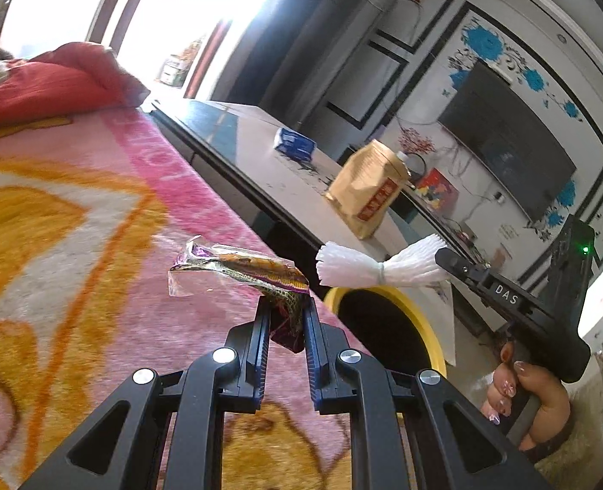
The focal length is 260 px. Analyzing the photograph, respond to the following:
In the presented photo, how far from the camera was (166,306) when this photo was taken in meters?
0.17

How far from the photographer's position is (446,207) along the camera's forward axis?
2005 millimetres

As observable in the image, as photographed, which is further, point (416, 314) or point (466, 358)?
point (466, 358)

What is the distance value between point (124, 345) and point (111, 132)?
0.29 metres

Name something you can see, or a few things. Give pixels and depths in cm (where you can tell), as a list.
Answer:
- yellow bin (430,319)
- pink blanket (76,237): 15.5 cm

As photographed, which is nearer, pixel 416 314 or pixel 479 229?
pixel 416 314

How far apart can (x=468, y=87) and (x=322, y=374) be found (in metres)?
2.41

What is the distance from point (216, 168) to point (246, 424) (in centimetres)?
68.5

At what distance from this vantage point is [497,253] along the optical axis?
6.178ft

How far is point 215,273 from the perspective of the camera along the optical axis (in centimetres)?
10.9

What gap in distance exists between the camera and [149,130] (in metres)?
0.32

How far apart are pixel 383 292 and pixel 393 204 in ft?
4.95

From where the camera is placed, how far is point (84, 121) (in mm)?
246

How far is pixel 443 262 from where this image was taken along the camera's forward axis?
0.748 ft

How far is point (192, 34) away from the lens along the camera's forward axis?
1.83m

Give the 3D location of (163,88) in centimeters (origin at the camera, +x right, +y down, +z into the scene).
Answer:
(-138.1, -159.4, 205.0)

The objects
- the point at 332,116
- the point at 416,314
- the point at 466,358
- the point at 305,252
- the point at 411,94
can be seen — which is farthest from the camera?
the point at 332,116

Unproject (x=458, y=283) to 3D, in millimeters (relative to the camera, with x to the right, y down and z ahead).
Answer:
(1249, 305, 1797)
